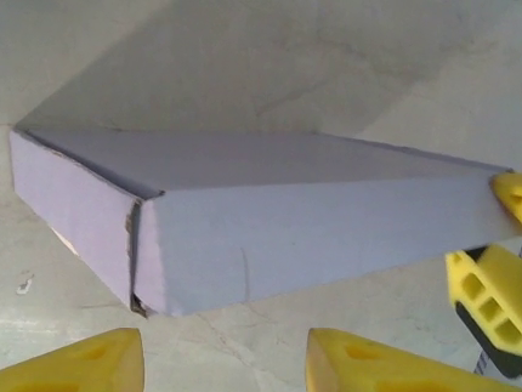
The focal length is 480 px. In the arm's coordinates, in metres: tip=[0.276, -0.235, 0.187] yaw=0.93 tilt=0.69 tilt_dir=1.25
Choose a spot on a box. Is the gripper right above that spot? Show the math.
Box: at (188, 223)
Going straight down, the gripper lands at: (147, 295)
Error right in the picture: about 0.010 m
Error up in the picture: about 0.018 m
Picture right, in the arm's axes = (cos(yaw), sin(yaw)) = (cos(0.93), sin(0.93)) = (0.598, 0.802)
Picture up, in the arm's axes = (-sin(yaw), cos(yaw)) = (-0.802, 0.598)
Move = error right * picture right + error up * picture up = 0.010 * (0.598, 0.802) + 0.018 * (-0.802, 0.598) = (-0.008, 0.019) m
New position = tip + move = (0.276, -0.235) + (-0.008, 0.019) = (0.268, -0.216) m
Distance to move = sqrt((-0.008)^2 + 0.019^2) = 0.021 m
Lined up (within 0.02 m)? 0.021 >= 0.02, so no
